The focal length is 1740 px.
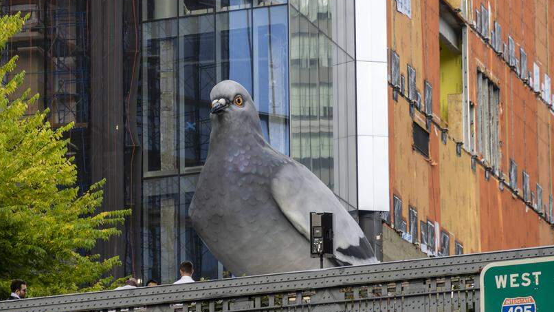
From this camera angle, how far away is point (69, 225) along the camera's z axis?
3743 centimetres

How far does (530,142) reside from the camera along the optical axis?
249 feet

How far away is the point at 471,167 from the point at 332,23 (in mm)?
13076

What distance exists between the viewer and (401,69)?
59.1 meters

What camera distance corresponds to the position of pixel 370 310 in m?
24.1

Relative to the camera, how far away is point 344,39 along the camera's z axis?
5670cm

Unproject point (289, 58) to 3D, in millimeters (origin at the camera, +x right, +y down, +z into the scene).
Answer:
(402, -3066, 55058)

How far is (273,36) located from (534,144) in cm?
2456

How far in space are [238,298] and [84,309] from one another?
248cm

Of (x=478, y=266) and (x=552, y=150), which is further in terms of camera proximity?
(x=552, y=150)

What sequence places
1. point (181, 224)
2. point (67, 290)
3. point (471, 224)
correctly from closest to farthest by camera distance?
point (67, 290)
point (181, 224)
point (471, 224)

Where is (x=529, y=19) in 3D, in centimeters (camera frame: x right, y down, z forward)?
(1109, -598, 7667)

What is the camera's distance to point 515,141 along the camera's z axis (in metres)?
73.8

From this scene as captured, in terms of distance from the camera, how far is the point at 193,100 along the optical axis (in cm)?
5639

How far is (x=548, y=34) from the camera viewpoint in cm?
7989

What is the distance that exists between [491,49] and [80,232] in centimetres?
3571

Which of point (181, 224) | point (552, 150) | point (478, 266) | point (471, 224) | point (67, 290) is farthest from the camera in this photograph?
point (552, 150)

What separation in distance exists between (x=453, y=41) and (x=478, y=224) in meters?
7.22

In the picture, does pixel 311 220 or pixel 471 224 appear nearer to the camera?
pixel 311 220

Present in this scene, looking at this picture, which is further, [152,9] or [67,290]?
[152,9]

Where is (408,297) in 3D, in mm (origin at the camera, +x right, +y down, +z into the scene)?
(1791, 1927, 23723)

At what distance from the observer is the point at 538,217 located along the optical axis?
76805 millimetres

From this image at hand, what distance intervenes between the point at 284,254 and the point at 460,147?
39.9m
